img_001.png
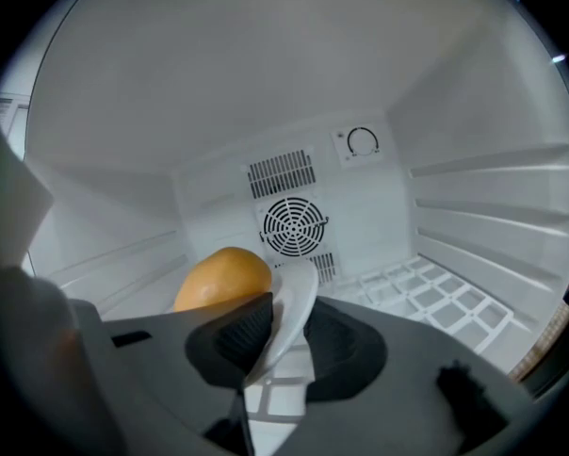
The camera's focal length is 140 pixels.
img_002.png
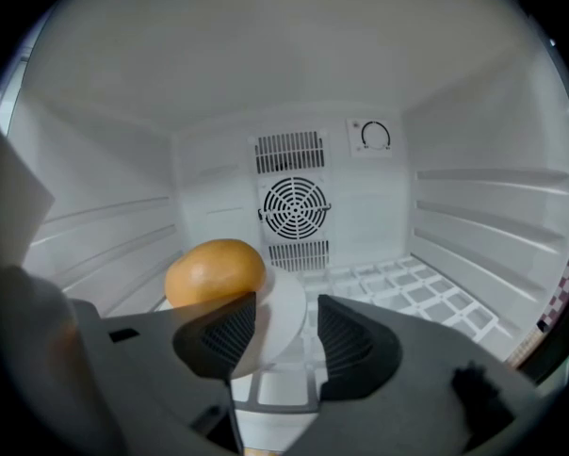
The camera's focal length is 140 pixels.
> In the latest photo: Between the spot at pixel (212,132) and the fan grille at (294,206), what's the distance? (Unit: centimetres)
Roughly 15.1 centimetres.
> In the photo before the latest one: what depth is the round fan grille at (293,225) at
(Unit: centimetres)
About 18.5 centimetres from the camera.
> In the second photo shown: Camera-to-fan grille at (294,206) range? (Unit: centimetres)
I'd estimate 17.6 centimetres.
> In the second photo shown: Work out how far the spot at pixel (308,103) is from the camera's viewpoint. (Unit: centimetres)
14.0 centimetres.
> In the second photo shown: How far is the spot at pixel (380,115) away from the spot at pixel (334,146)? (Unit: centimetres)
Roughly 8.5 centimetres.
